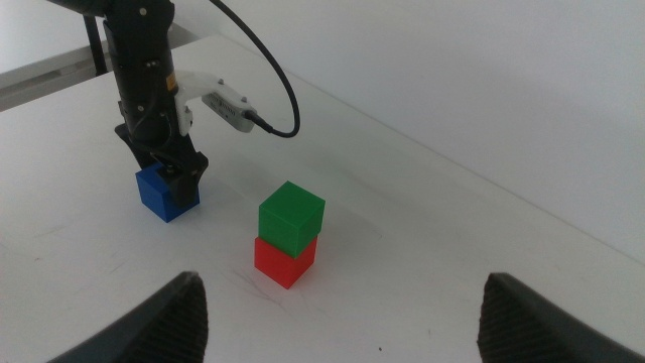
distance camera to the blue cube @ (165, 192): 52.2 centimeters
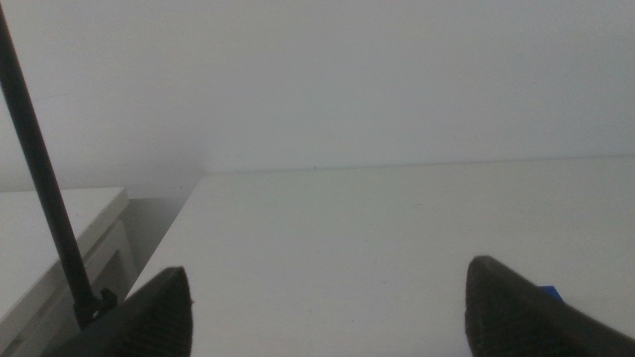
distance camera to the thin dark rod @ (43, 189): 43.0 centimeters
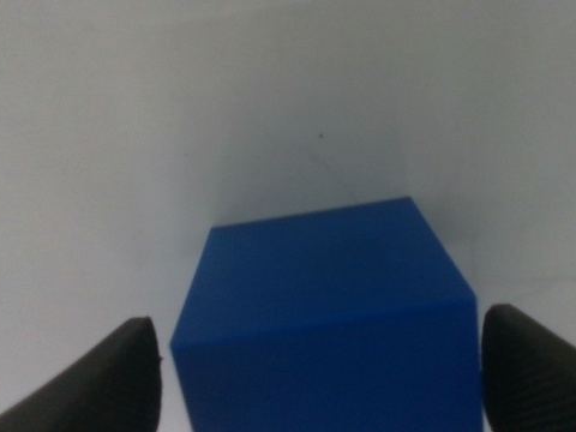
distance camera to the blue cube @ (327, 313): 9.2 centimeters
